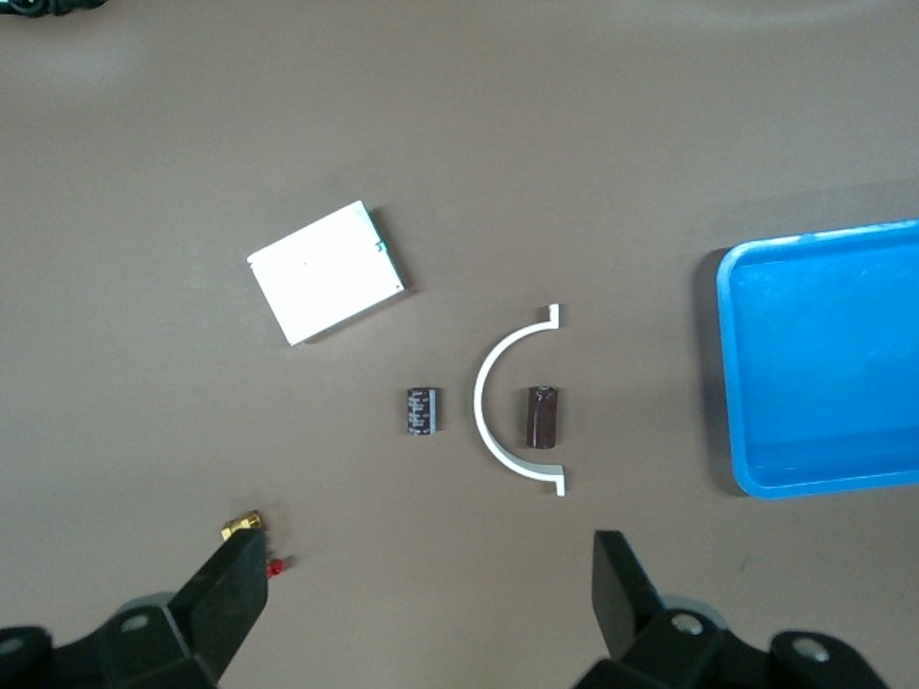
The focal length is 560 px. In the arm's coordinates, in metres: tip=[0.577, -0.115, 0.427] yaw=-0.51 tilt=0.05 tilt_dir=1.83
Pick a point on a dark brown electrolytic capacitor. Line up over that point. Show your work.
Dark brown electrolytic capacitor: at (543, 398)
Going straight down, the gripper lands at: (469, 387)
Offset right in the picture: about 0.076 m
Offset up in the picture: about -0.009 m
Picture right, in the arm's axes = (cos(yaw), sin(yaw)) = (cos(-0.51), sin(-0.51)) = (0.873, -0.488)
Picture up, in the arm's axes = (-sin(yaw), cos(yaw)) = (0.488, 0.873)
Move = offset right * picture right + offset up * picture up = 0.076 * (0.873, -0.488) + (-0.009) * (0.488, 0.873) = (0.062, -0.045) m
New position = tip + move = (0.577, -0.115) + (0.062, -0.045) = (0.639, -0.160) m
Length of the move = sqrt(0.062^2 + (-0.045)^2) = 0.077 m
Lined up before moving (within 0.02 m)? 0.077 >= 0.02, so no
